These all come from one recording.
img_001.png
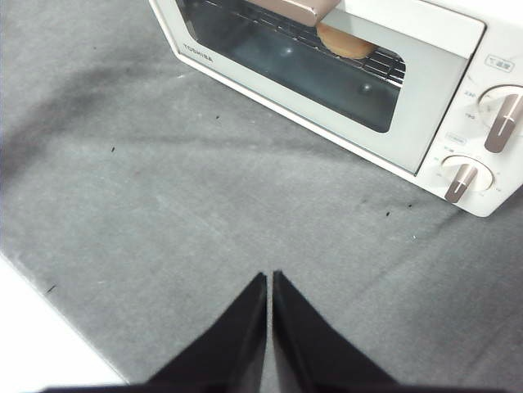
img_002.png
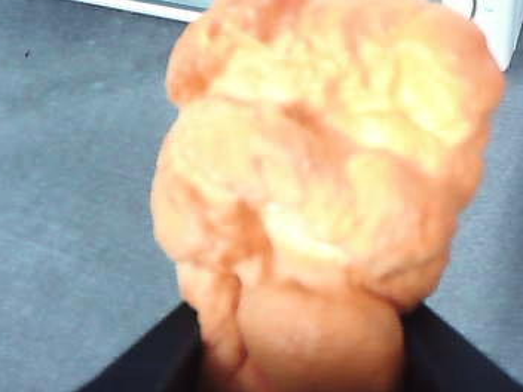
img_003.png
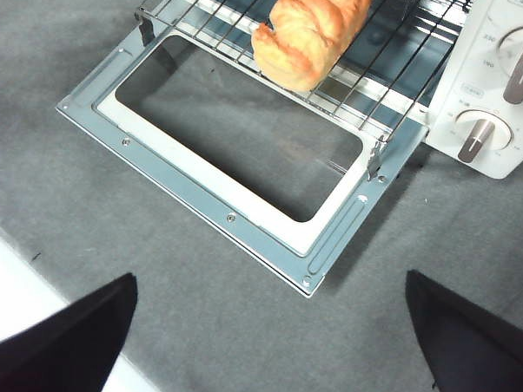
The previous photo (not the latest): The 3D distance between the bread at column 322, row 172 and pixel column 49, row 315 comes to 29.0 cm.
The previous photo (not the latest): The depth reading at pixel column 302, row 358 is 8.8 cm.
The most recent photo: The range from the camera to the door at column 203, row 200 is 32.3 cm.
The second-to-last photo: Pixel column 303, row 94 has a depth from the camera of 9.5 cm.
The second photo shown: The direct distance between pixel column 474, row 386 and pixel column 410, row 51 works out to 4.6 cm.
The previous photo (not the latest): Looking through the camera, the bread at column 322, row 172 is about 9.1 cm away.
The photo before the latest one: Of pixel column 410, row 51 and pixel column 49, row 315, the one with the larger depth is pixel column 49, row 315.
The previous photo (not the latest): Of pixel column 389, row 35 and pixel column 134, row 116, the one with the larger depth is pixel column 134, row 116.
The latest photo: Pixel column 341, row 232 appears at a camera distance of 30.2 cm.
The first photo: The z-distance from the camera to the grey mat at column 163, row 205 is 38.8 cm.
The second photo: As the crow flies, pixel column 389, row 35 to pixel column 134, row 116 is 30.0 cm.
